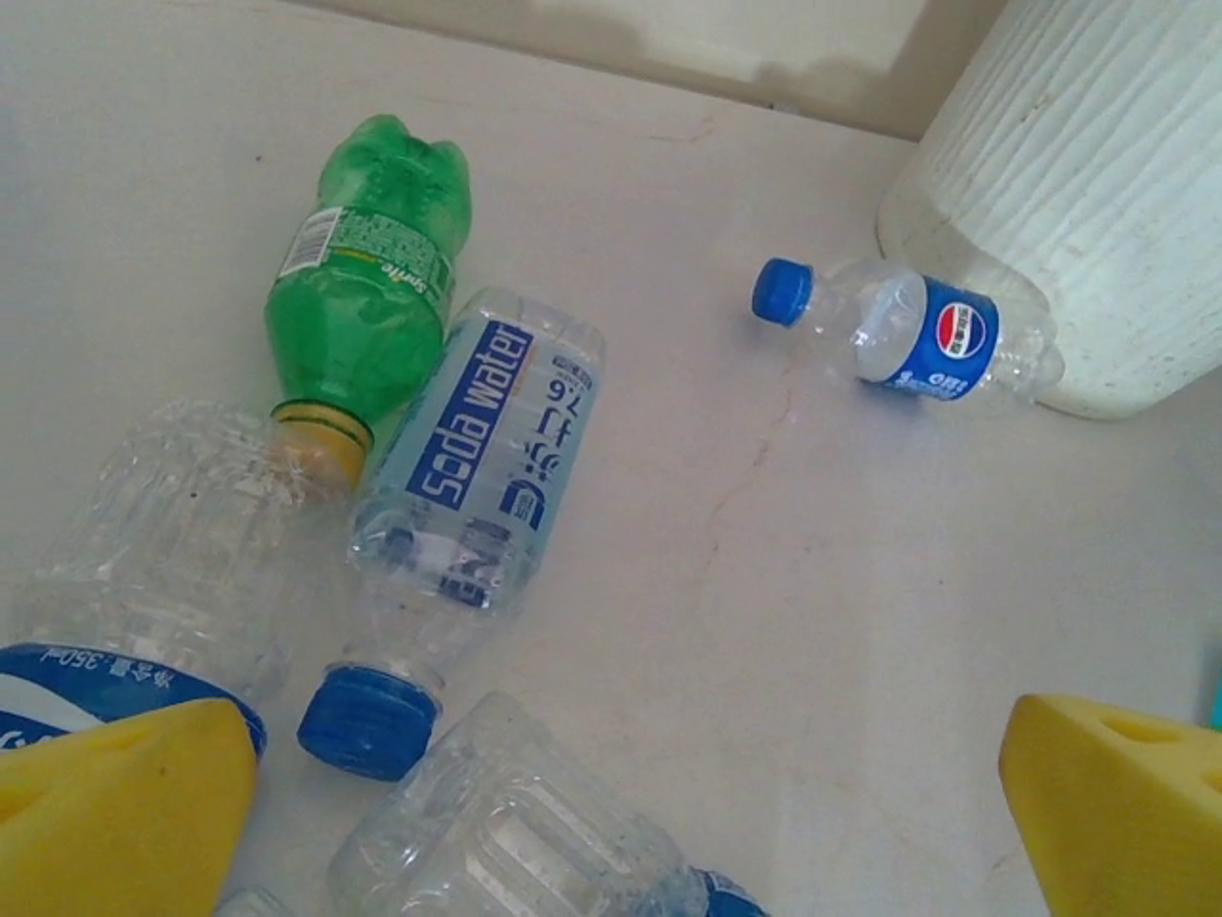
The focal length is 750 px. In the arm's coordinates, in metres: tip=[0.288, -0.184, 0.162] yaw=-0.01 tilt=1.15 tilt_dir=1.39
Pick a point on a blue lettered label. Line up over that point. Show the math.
Blue lettered label: at (472, 455)
Spot straight below the gripper: (479, 864)
Offset right in the picture ≈ -0.014 m
Offset up in the picture ≈ 0.106 m
Picture right, in the arm's axes = (cos(yaw), sin(yaw)) = (cos(-0.01), sin(-0.01)) = (1.000, -0.010)
Picture up, in the arm's axes = (-sin(yaw), cos(yaw)) = (0.010, 1.000)
Move = offset right * picture right + offset up * picture up = -0.014 * (1.000, -0.010) + 0.106 * (0.010, 1.000) = (-0.013, 0.106) m
New position = tip + move = (0.288, -0.184) + (-0.013, 0.106) = (0.275, -0.078) m
Distance to move = sqrt((-0.013)^2 + 0.106^2) = 0.107 m
Lined up already (within 0.02 m)? 0.107 >= 0.02, so no
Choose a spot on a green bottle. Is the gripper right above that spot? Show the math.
Green bottle: at (363, 287)
Spot straight below the gripper: (479, 864)
Offset right in the picture ≈ -0.056 m
Offset up in the picture ≈ 0.163 m
Picture right, in the arm's axes = (cos(yaw), sin(yaw)) = (cos(-0.01), sin(-0.01)) = (1.000, -0.010)
Picture up, in the arm's axes = (-sin(yaw), cos(yaw)) = (0.010, 1.000)
Move = offset right * picture right + offset up * picture up = -0.056 * (1.000, -0.010) + 0.163 * (0.010, 1.000) = (-0.054, 0.164) m
New position = tip + move = (0.288, -0.184) + (-0.054, 0.164) = (0.234, -0.020) m
Distance to move = sqrt((-0.054)^2 + 0.164^2) = 0.173 m
Lined up (within 0.02 m)? 0.173 >= 0.02, so no
